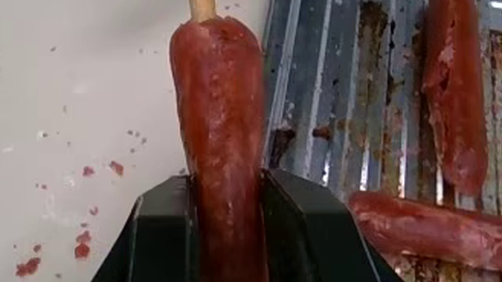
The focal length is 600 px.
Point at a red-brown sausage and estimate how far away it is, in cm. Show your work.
Position in the image: (450, 72)
Edges: (423, 85), (480, 82)
Size in pixels = √((480 − 423)² + (85 − 82)²) = 57 px
Actual size ≈ 1.9 cm
Depth = focal length × actual size / size in pixels = 600 × 1.9 / 57 = 20.0 cm
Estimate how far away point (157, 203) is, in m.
0.087
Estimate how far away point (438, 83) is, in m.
0.211
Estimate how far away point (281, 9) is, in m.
0.234
